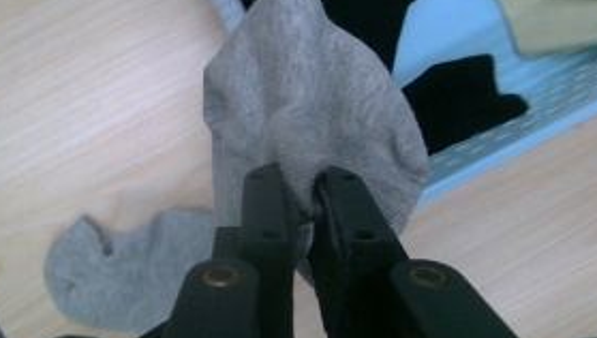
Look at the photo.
(1) Tell me if the grey sock near (309, 110) is beyond 50mm from the camera. Answer yes or no.
Solution: yes
(2) Estimate the camera's range to the surface at (191, 167). (Unit: mm)
Solution: 294mm
